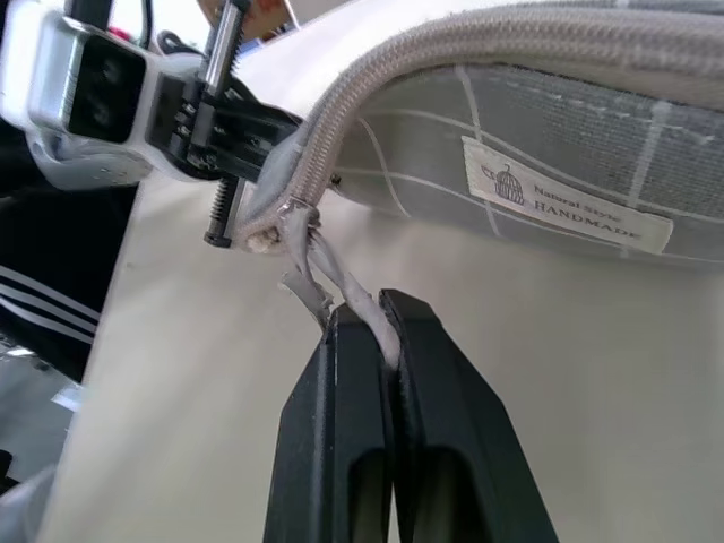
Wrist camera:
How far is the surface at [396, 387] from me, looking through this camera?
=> 6.8 cm
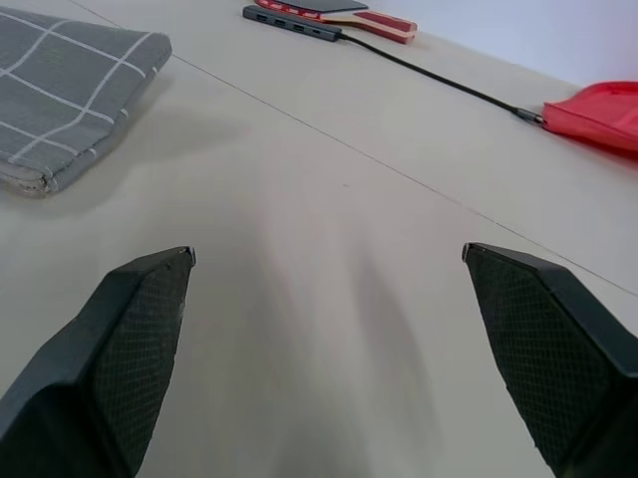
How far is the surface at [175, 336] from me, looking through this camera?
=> 8.7 cm
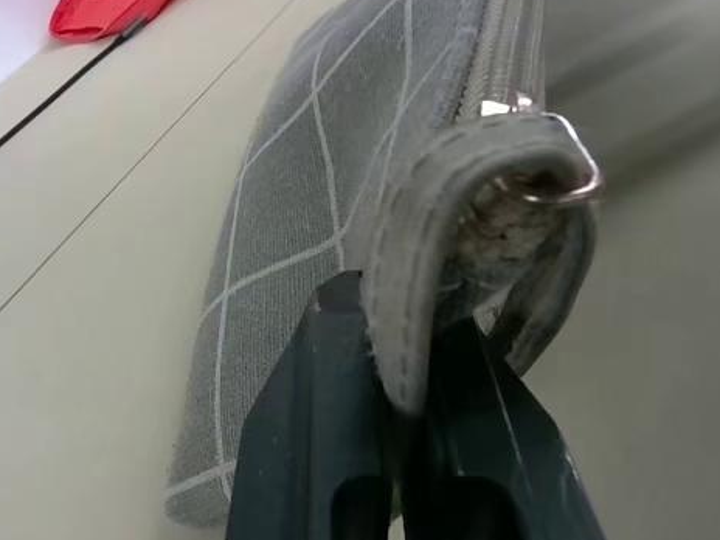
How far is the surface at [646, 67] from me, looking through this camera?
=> 17.9 cm
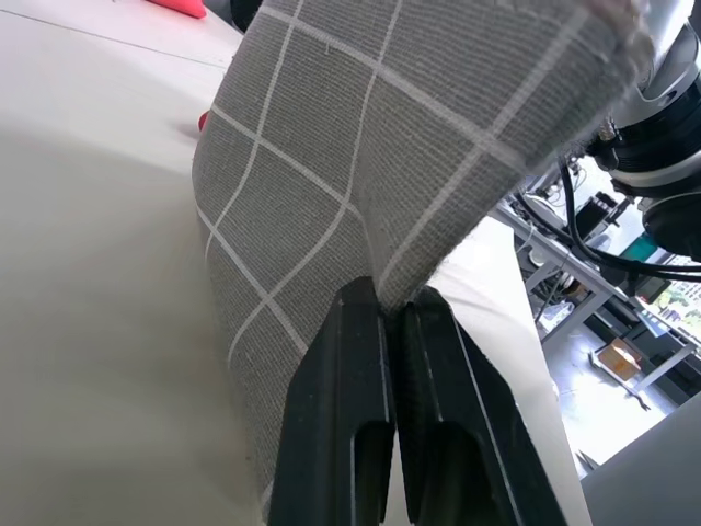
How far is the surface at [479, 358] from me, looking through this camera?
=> 6.6 cm
